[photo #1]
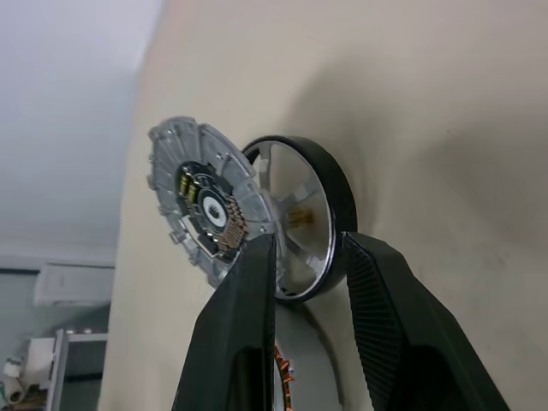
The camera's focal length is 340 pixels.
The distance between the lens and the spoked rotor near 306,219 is 7.0 inches.
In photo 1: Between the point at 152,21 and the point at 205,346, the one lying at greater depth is the point at 152,21.
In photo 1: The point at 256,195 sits 5.3 inches from the camera.
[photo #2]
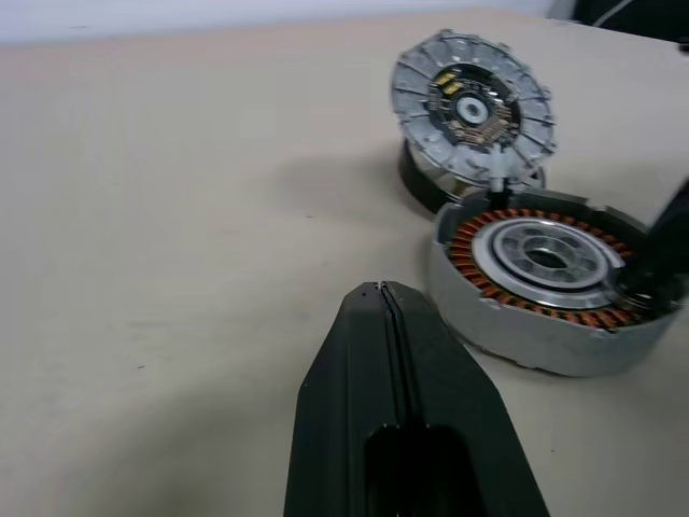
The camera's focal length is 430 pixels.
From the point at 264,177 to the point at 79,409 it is 6.1 inches.
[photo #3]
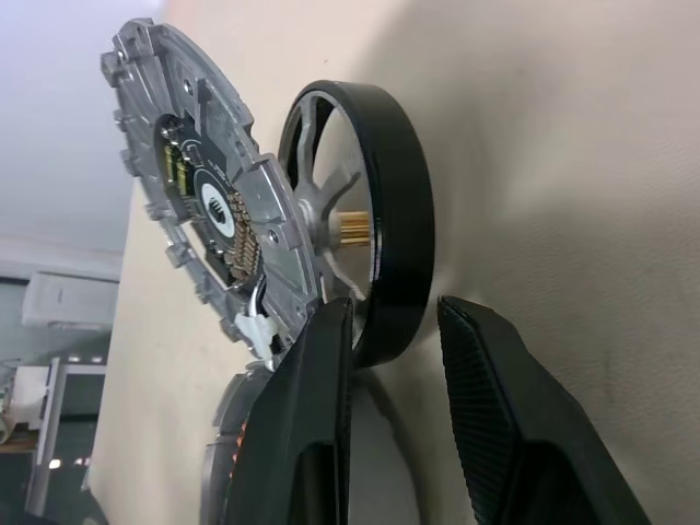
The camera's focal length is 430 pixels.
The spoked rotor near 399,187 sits 3.8 inches from the camera.
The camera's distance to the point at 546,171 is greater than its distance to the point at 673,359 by 0.9 inches.
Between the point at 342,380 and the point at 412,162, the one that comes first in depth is the point at 342,380.
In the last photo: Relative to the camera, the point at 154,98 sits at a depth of 4.5 inches.
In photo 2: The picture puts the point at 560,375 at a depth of 5.6 inches.
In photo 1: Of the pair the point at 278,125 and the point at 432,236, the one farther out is the point at 278,125.
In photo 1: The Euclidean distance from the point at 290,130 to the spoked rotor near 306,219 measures 2.3 inches.
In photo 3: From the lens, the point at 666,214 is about 2.8 inches away.
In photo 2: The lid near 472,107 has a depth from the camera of 8.3 inches.
